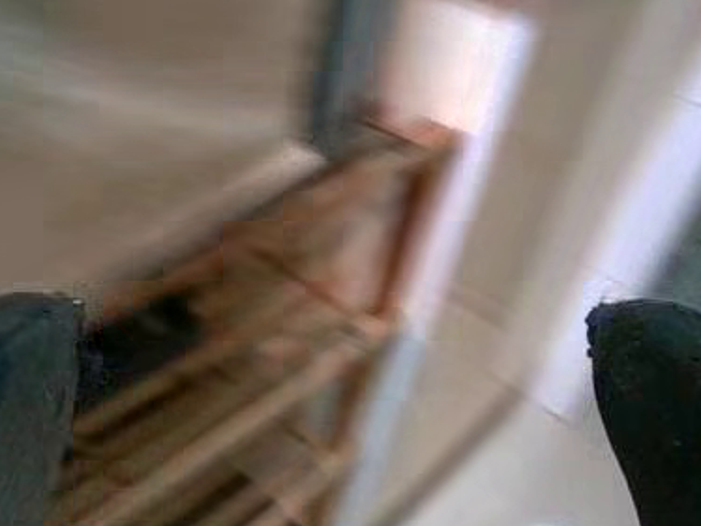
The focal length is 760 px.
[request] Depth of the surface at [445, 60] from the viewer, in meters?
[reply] Approximately 0.556 m
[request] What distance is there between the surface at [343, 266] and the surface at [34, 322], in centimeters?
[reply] Approximately 58.8 cm
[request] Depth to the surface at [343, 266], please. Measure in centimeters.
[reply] Approximately 66.8 cm
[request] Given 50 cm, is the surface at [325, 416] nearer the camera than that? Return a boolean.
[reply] False
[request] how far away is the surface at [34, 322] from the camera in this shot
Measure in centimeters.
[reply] Approximately 8.1 cm
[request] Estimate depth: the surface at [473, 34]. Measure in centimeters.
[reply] Approximately 54.4 cm
